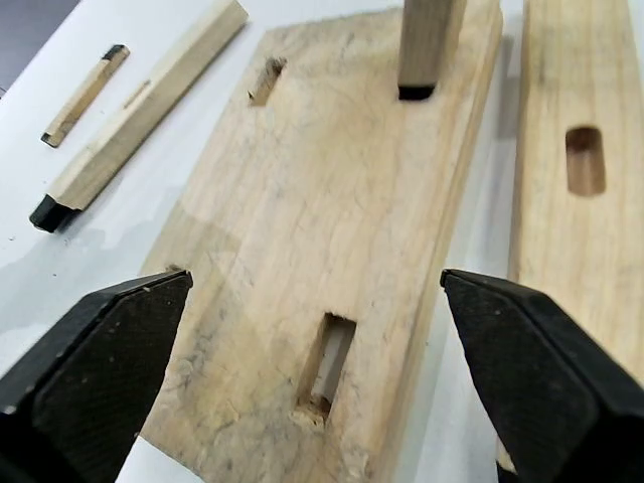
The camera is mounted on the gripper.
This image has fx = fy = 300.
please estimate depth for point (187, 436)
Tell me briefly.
Looks like 12 cm.
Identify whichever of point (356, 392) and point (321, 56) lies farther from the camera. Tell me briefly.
Farther: point (321, 56)
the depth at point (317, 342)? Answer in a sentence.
The camera is 11 cm from point (317, 342).
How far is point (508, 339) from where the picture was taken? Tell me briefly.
Roughly 7 cm from the viewpoint.
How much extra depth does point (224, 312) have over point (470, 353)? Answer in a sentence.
Point (224, 312) is 5 cm farther back.
